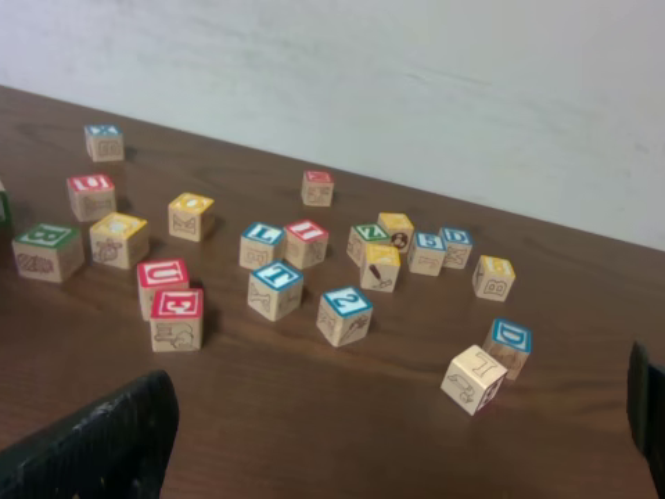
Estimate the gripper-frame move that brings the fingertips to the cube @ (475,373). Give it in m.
0.051 to the right / 0.135 down / 0.173 forward
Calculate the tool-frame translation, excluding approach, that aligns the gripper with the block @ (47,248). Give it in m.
0.247 to the left / 0.059 down
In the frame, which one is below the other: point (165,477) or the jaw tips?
point (165,477)
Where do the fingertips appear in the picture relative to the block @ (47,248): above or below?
below
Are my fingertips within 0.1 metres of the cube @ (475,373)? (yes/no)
no
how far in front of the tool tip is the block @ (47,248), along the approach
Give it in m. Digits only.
0.209
